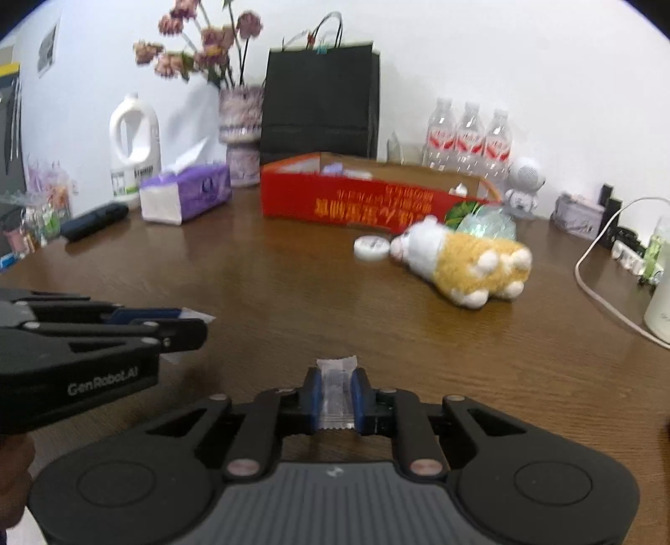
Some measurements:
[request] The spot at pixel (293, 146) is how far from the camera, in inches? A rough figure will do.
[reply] 24 in
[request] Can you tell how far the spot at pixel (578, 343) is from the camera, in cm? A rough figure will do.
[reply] 22 cm
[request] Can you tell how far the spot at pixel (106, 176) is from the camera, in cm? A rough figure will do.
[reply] 103 cm
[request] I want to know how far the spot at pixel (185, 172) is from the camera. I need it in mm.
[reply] 406 mm
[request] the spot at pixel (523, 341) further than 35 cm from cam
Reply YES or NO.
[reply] NO
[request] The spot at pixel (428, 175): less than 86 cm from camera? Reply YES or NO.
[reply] YES
